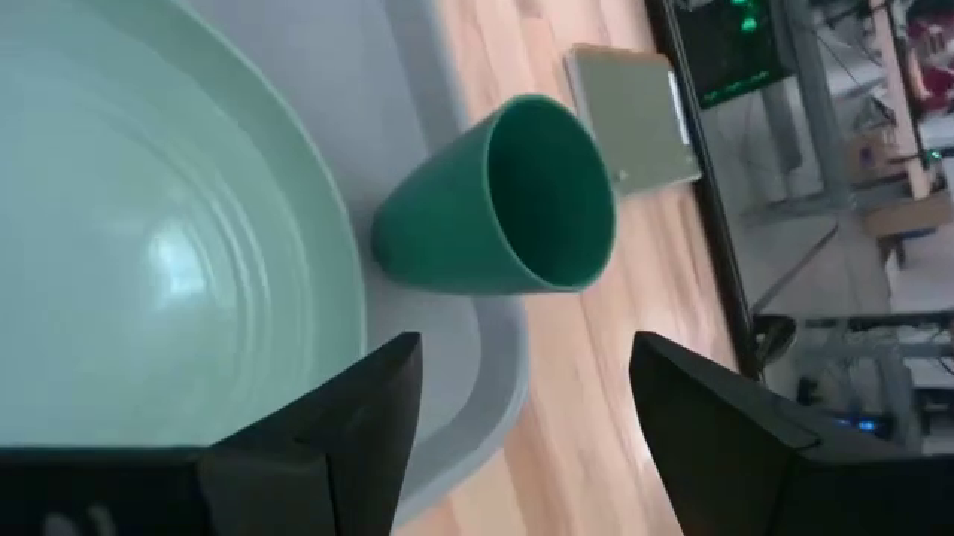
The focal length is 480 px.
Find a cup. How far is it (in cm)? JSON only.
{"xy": [495, 225], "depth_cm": 16.9}
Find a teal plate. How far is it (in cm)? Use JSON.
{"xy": [184, 292], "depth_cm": 18.9}
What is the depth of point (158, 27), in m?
0.176
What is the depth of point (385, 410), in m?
0.076
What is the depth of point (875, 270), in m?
3.412
